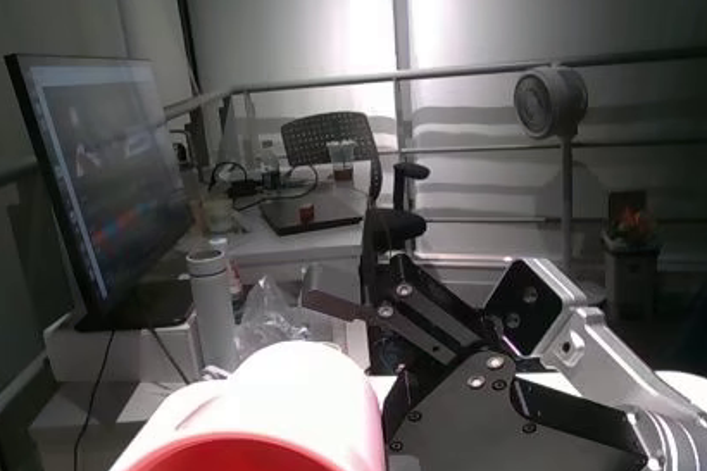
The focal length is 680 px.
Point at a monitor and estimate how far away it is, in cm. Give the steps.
Pixel: (92, 113)
Opposite edges: (76, 57), (144, 271)
Size in pixels = √((144 − 76)² + (271 − 57)²) = 225 px
Physical size ≈ 36.3 cm
Distance = focal length × physical size ÷ size in pixels = 680 × 36.3 ÷ 225 = 109.7 cm
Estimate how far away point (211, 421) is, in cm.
15.3
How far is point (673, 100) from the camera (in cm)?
299.3
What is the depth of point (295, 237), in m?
1.640
